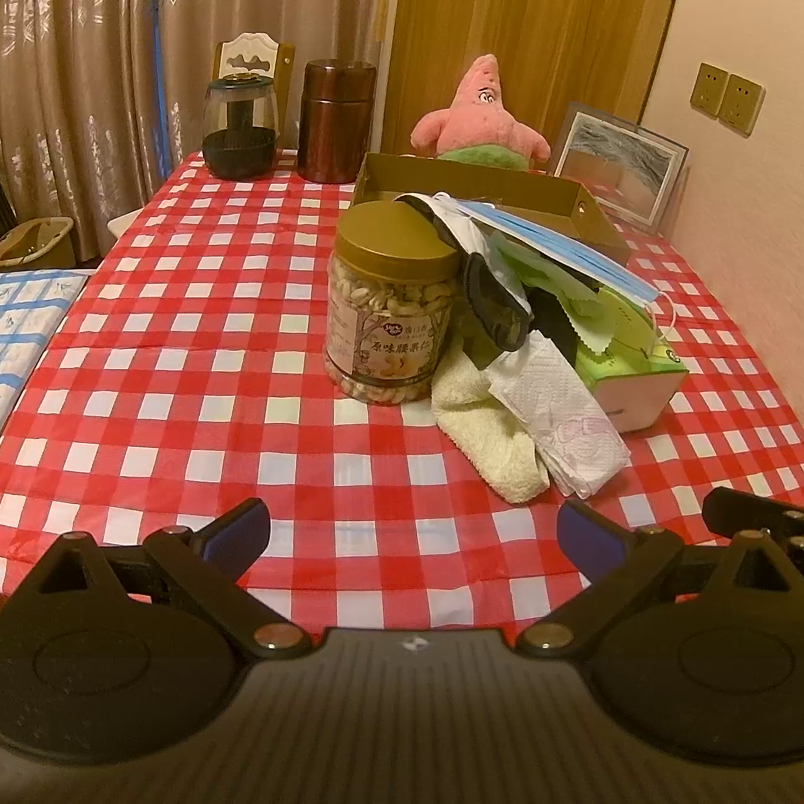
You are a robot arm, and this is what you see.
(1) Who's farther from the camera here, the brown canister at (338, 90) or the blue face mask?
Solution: the brown canister
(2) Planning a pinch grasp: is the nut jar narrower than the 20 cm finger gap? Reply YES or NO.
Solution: YES
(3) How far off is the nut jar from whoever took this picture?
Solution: 29.4 cm
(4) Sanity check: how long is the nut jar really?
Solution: 16.0 cm
